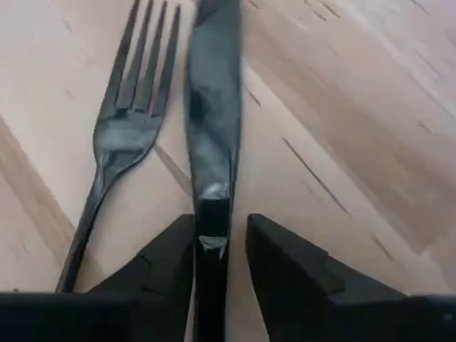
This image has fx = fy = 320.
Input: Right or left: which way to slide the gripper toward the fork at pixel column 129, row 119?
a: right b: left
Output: b
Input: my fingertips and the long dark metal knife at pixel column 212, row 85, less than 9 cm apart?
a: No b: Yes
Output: b
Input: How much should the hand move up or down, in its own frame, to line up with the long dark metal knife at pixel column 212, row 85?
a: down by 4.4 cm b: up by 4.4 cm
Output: b
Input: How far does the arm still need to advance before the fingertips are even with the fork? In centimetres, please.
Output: 1.9 cm.
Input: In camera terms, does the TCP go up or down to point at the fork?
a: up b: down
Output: a
